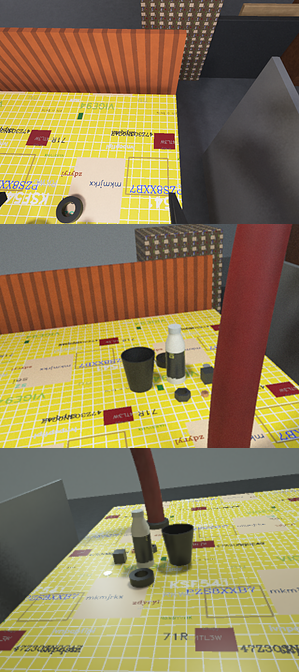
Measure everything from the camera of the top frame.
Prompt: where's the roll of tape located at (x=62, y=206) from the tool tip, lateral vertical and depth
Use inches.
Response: 6.7 inches to the left, 11.0 inches down and 9.7 inches forward from the fingertips.

